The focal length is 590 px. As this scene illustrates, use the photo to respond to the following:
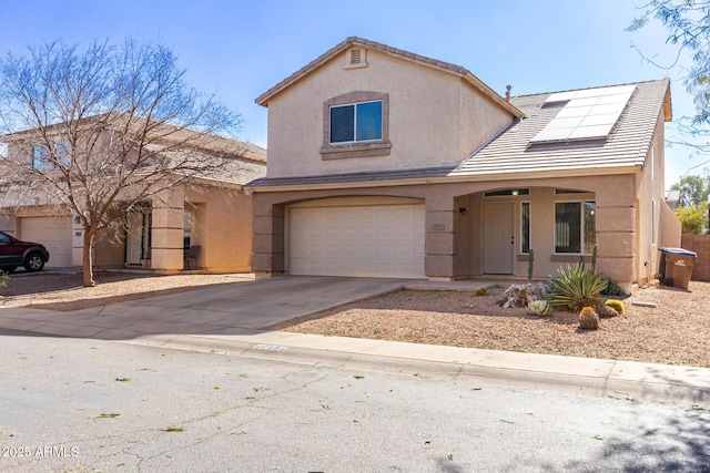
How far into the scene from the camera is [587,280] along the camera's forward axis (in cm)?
1091

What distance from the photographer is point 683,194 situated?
5912 centimetres

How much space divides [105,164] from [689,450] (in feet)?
51.2

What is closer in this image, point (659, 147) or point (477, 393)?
point (477, 393)

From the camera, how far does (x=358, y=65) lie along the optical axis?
17609mm

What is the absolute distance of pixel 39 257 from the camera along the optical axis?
22.6 m

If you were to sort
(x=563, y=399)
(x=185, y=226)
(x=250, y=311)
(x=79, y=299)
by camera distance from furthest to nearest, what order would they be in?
(x=185, y=226) → (x=79, y=299) → (x=250, y=311) → (x=563, y=399)

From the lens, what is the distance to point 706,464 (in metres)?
4.46

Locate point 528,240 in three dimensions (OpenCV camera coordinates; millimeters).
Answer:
(4993, 128, 17062)

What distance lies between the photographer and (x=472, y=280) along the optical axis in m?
16.2

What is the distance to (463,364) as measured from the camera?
7.73 m

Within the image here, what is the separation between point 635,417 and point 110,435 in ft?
15.6

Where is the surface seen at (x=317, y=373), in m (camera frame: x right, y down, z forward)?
(-0.48, 1.76, 7.61)

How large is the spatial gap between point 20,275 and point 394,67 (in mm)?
14845

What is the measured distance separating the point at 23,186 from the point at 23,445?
13.4 meters

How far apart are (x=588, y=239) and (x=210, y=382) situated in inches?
481

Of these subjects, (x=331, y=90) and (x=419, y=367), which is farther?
(x=331, y=90)

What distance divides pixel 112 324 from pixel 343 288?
5.65 m

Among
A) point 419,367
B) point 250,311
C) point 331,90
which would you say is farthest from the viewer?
point 331,90

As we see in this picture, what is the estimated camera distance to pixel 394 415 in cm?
563

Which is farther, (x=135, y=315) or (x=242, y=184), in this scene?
(x=242, y=184)

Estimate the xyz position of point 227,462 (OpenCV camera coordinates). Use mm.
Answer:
(-937, 1669, 4375)

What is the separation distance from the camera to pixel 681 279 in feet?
54.6
